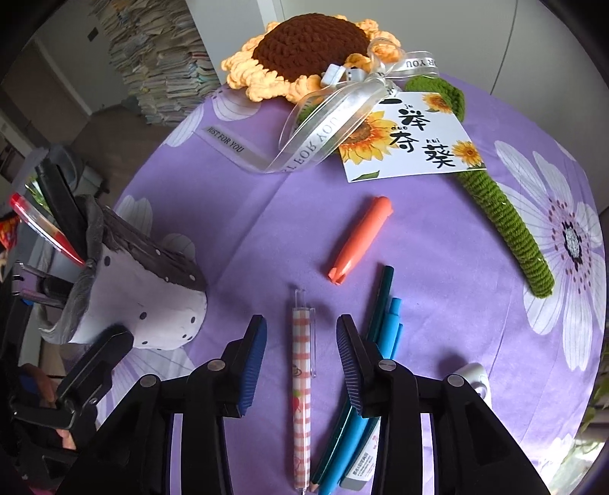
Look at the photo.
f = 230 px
- What's the range from the camera to the teal pencil seen at column 383, row 301 in cm? Roughly is fine. Number only.
= 13
- In three-dimensional space, how far apart are the teal pencil seen at column 383, row 301 and the white correction tape seen at column 472, row 376 in cm? Roughly is fine. Number only.
= 7
- What's the range from the camera to the orange pen seen at column 359, row 239 in cm? Roughly is fine. Number only.
= 14
- how far away is the orange pen seen at column 359, row 239 from the pink checked pen seen at column 302, row 380
Measure in cm. Roughly is fine. Number only.
= 9
- What distance is the pink checked pen seen at column 302, row 380 from the camera at in cm? Roughly is fine. Number only.
= 12
- What's the distance from my viewpoint to the white correction tape seen at column 472, row 376 in cm? Roughly is fine. Number only.
= 9
